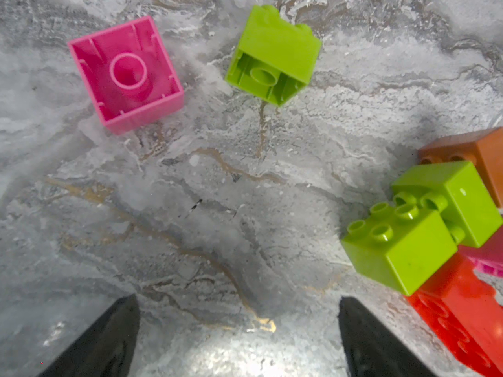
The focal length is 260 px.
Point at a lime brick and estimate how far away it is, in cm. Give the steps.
Pixel: (272, 54)
Opposite edges: (239, 42), (313, 71)
Apparent span = sqrt((313 - 239)**2 + (71 - 42)**2) = 79 px
Actual span ~ 3.1 cm
Distance = focal length * actual span / apparent span = 260 * 3.1 / 79 = 10.2 cm
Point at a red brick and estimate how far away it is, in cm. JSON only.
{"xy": [478, 330], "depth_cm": 11.2}
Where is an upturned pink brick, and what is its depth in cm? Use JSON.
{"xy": [126, 73], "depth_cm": 10.5}
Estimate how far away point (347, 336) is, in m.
0.093
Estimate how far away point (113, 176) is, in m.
0.116
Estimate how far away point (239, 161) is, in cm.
12.9
